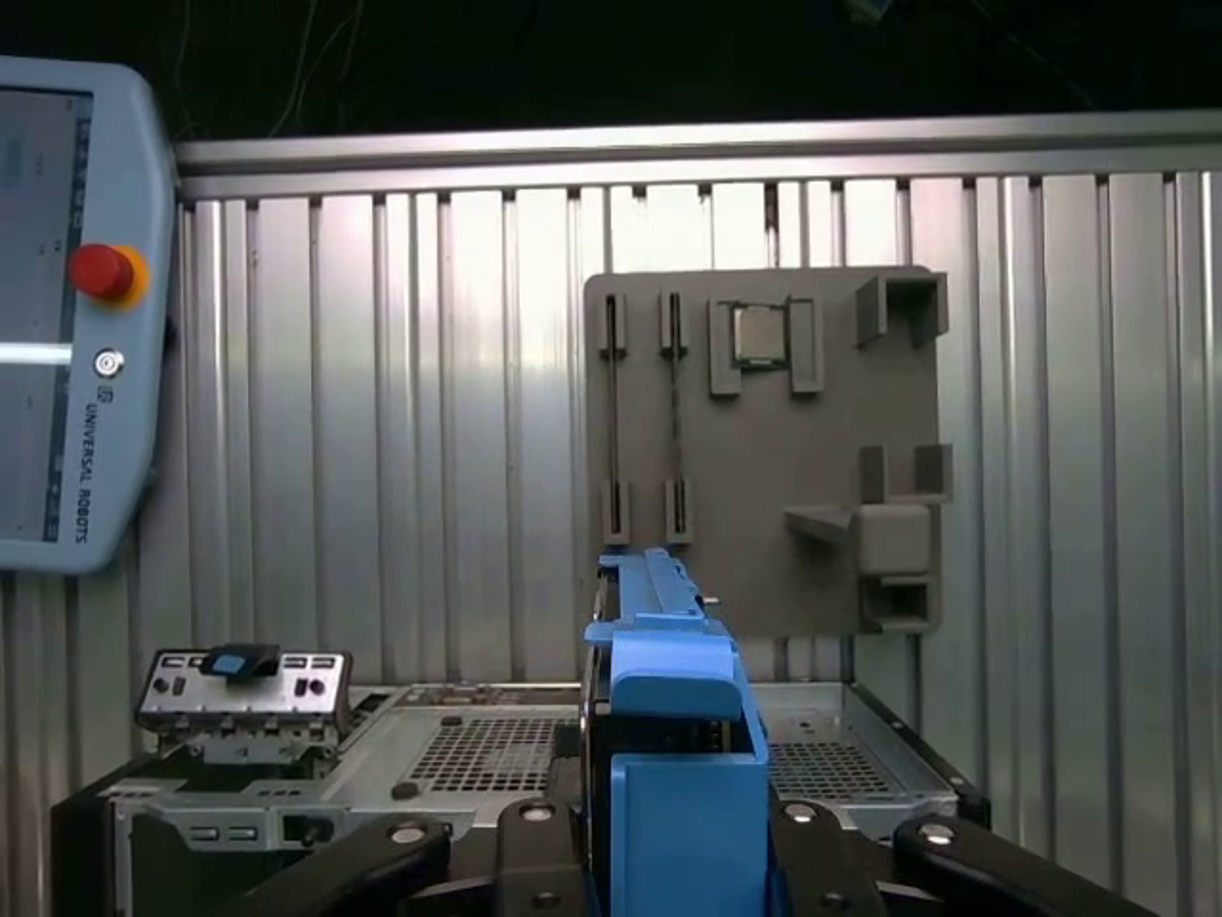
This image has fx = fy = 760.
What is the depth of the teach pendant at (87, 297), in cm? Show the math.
Actual size ≈ 29.3 cm
Opposite edges: (87, 63), (87, 572)
Size in the image = 572 - 63 = 509 px
Depth = focal length × actual size / size in the image = 760 × 29.3 / 509 = 43.7 cm
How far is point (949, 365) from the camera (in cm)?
45.2
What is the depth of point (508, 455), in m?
0.46
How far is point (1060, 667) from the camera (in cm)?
45.0
